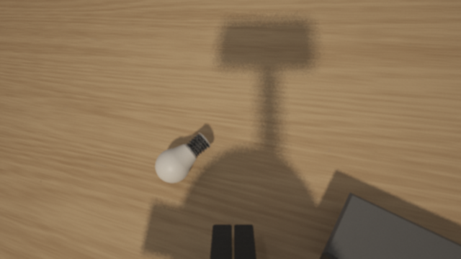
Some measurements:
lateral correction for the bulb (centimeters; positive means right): -3.0
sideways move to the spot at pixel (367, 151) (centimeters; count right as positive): 7.6
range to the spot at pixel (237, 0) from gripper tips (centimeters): 21.9
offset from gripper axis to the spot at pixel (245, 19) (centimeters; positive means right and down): (1.2, -8.9)
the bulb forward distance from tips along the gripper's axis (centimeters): 4.2
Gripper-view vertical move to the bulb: up
